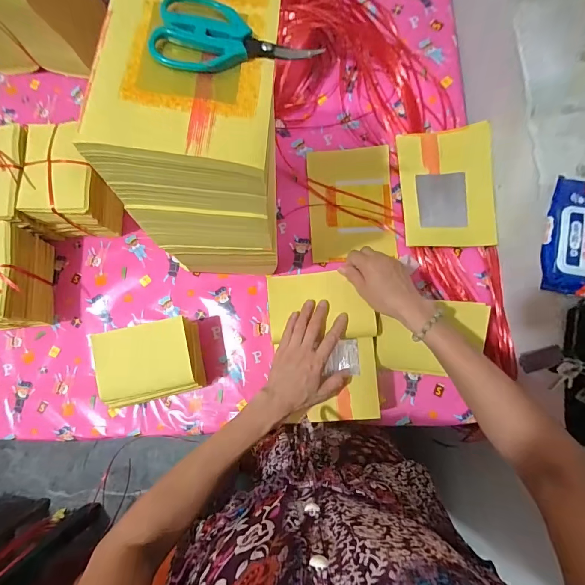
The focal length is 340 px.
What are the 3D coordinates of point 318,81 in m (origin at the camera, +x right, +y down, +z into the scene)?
(0.051, -0.439, 0.723)

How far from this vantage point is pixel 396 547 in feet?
0.758

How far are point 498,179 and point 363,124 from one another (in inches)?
10.75

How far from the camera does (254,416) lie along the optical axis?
0.425m

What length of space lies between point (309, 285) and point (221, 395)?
27.6 centimetres

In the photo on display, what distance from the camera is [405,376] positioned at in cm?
61.7

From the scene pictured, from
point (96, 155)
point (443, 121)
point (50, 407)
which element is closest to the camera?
point (96, 155)

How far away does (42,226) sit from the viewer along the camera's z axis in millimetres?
601

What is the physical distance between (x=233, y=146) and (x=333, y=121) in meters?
0.486

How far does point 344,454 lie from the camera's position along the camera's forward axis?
0.440 m

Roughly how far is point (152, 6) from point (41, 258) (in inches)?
19.42

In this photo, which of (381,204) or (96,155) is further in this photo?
(381,204)

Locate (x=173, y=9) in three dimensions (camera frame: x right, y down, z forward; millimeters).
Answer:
(-114, -267, 320)

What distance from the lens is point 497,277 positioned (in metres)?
0.641

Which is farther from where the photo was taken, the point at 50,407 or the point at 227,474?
the point at 50,407

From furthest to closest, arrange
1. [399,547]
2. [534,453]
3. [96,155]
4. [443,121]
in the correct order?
[443,121], [534,453], [96,155], [399,547]

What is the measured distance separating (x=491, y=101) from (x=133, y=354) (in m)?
0.833

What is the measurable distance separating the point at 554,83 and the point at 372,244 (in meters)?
0.359

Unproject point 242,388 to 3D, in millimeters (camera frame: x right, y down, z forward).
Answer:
(-96, 181, 617)

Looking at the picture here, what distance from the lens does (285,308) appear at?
52.3cm

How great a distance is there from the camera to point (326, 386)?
47.8 centimetres

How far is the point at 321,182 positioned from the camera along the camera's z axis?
2.230ft
